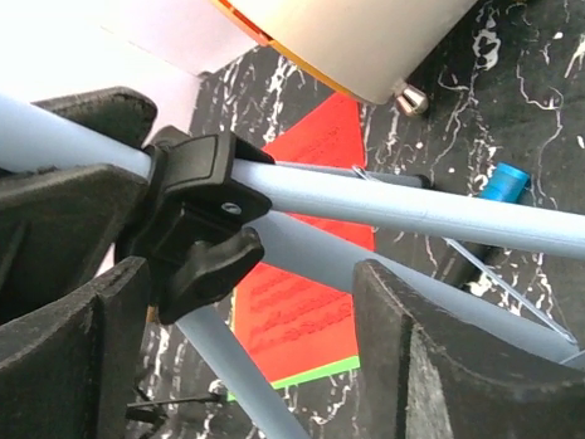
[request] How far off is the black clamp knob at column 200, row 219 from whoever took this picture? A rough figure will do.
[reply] It's roughly 15 cm from the lens.
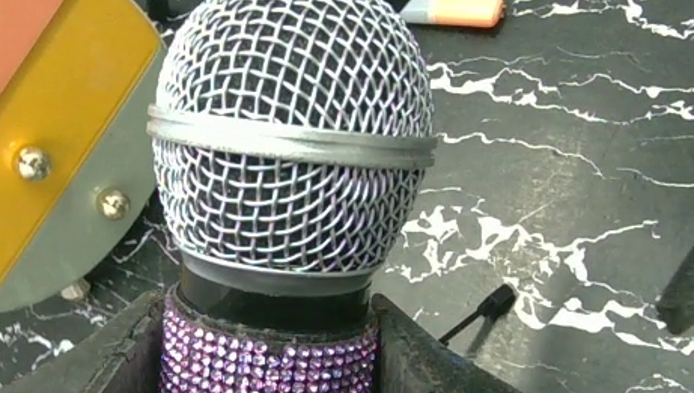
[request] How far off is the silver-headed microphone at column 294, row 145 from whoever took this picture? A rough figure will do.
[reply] It's roughly 10 cm from the lens.
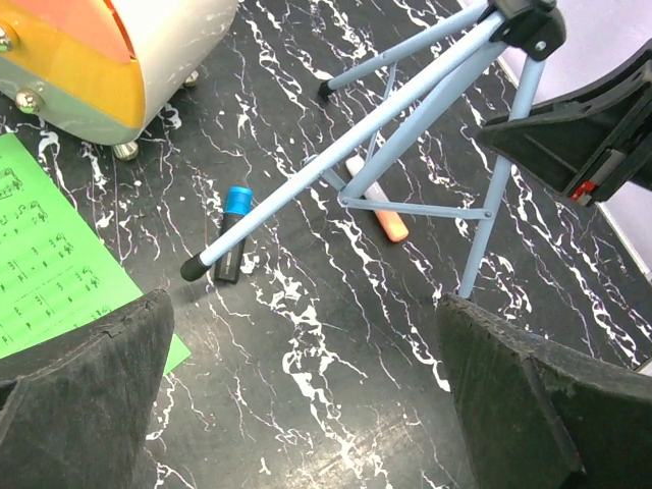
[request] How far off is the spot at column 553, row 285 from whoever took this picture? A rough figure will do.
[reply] It's roughly 59 cm from the lens.
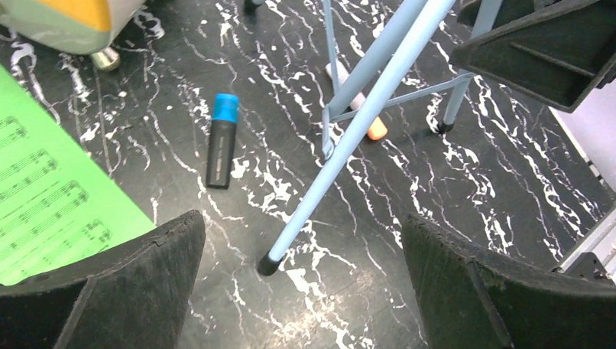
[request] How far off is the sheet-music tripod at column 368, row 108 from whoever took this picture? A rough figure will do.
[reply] It's roughly 22 cm from the lens.
